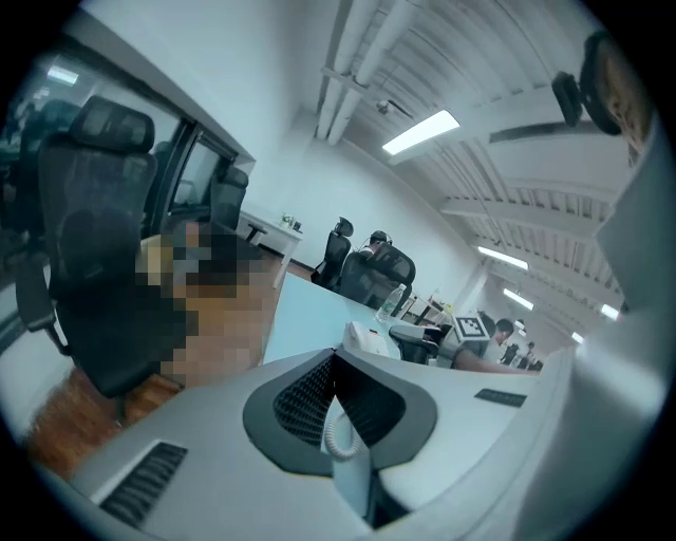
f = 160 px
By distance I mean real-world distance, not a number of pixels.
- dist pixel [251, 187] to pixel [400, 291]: 8.0 feet
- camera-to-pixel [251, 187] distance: 6.7 feet
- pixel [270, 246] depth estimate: 9.3 feet
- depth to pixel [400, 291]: 2.6 feet
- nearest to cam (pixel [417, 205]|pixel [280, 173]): pixel [280, 173]
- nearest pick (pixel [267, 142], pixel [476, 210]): pixel [267, 142]
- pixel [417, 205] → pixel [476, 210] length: 4.1 feet
